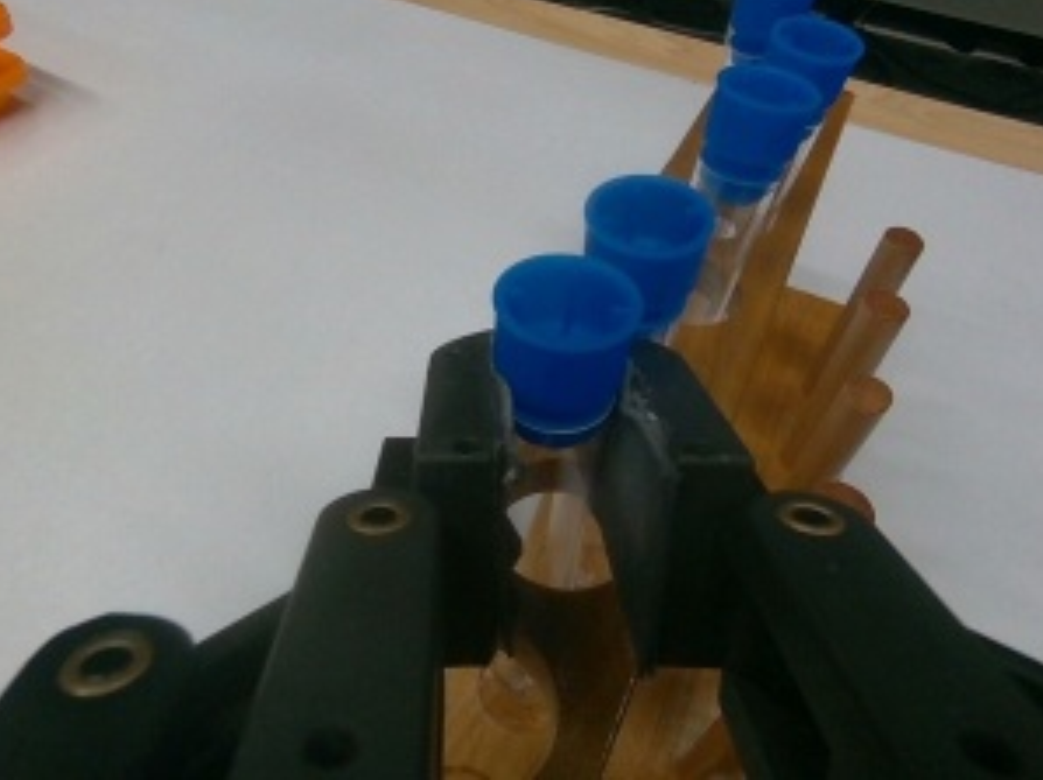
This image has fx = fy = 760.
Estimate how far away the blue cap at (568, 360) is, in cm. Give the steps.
Real size ≈ 2.1 cm
Edges: (568, 257), (568, 442)
Size in pixels = 442 - 257 = 185 px
Distance = focal length * real size / size in pixels = 760 * 2.1 / 185 = 8.6 cm
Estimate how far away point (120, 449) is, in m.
0.22
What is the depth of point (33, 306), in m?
0.26
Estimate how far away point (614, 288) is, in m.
0.08
